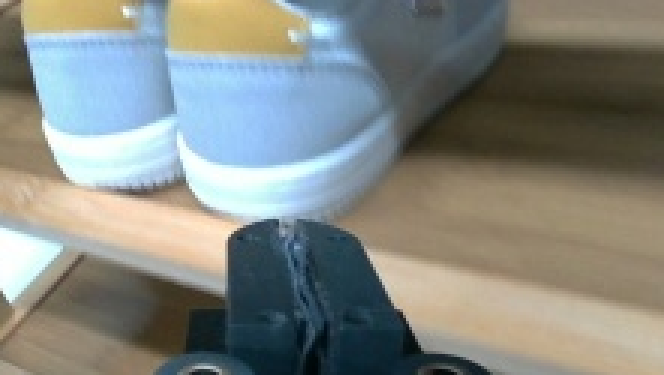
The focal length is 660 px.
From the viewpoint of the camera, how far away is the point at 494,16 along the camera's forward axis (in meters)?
0.234

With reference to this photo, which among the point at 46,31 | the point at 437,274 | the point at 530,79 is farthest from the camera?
the point at 530,79

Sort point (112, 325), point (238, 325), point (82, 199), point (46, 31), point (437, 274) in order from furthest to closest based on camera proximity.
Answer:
point (112, 325)
point (82, 199)
point (46, 31)
point (437, 274)
point (238, 325)

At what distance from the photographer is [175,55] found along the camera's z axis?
0.172 metres

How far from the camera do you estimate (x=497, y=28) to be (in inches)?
9.42

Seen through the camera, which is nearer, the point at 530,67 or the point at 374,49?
the point at 374,49

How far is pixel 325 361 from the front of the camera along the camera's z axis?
0.077 metres

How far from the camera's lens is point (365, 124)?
0.185 metres

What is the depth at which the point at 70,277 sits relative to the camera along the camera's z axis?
44.9 centimetres

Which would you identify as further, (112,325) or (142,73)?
(112,325)

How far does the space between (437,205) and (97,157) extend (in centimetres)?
10.4

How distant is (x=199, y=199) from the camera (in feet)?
0.650

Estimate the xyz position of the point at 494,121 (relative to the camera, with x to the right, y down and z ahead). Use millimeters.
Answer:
(51, -21, 222)

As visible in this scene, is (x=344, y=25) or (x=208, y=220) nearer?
(x=344, y=25)

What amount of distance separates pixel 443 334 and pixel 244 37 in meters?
0.085

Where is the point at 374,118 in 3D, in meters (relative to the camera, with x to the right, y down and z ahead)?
(0.011, -0.019, 0.186)

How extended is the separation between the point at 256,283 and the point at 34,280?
1.379 ft

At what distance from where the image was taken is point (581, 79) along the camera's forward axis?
0.233 metres

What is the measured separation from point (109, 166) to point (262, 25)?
0.074 m

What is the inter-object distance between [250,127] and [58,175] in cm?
9.9

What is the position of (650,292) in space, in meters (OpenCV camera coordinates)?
(0.071, 0.024, 0.160)

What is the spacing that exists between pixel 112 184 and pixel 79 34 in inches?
1.95

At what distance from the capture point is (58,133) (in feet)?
0.664
